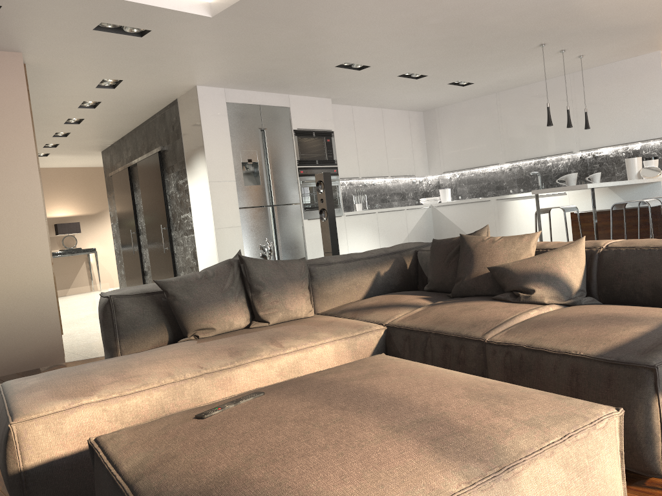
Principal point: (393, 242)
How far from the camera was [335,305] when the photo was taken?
11.2 feet

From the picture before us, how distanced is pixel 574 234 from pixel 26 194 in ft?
19.6

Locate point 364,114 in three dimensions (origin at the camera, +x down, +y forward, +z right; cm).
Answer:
(-185, 824, -42)

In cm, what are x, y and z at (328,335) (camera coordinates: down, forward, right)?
(43, 264, -30)

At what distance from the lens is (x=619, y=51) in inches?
259

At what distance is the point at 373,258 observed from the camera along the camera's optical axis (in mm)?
3662

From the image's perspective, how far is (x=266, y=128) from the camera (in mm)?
6685

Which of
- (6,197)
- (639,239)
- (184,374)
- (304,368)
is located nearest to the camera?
(184,374)

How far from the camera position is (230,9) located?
4074 mm

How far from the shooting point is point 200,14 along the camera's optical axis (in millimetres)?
4123

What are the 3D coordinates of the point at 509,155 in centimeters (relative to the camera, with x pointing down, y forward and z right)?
(-126, 824, 168)

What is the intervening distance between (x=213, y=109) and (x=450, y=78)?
9.36 ft

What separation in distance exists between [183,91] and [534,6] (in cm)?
382

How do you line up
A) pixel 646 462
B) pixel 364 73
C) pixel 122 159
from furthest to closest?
pixel 122 159, pixel 364 73, pixel 646 462

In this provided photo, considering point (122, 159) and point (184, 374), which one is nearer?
point (184, 374)

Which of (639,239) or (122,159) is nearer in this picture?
(639,239)

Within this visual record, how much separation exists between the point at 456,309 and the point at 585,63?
5.39 m

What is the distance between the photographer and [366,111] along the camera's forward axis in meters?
8.28

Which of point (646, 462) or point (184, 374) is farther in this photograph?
point (184, 374)

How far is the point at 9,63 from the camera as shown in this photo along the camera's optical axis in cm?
445

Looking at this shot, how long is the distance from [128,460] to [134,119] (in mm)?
6982

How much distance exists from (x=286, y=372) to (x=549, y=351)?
1.11m

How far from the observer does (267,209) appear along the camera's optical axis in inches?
262
